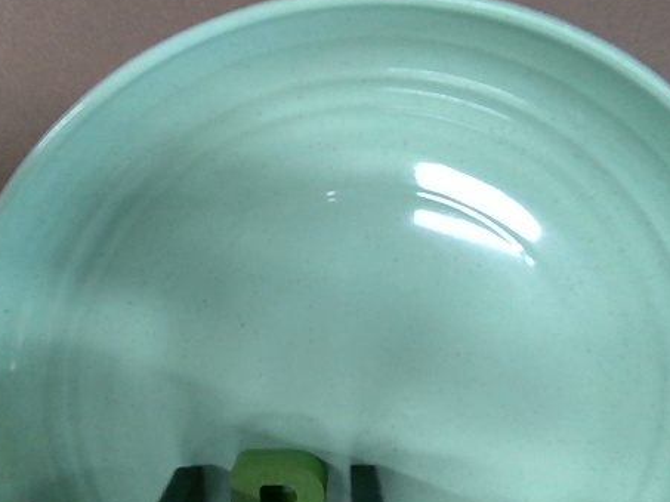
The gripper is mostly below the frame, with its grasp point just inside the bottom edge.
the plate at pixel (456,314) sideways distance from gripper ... right: 4.7 centimeters
